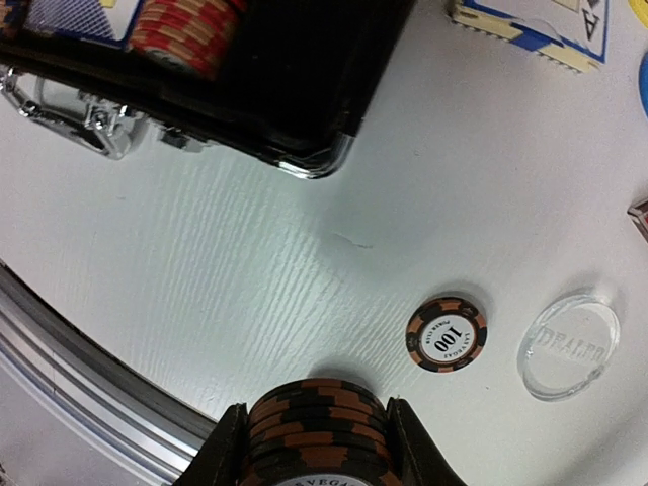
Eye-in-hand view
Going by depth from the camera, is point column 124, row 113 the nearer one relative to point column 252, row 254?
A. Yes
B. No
A
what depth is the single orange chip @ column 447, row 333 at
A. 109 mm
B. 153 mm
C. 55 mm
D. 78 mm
B
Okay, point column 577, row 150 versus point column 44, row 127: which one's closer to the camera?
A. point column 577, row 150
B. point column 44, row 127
A
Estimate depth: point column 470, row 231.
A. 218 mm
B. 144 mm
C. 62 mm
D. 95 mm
B
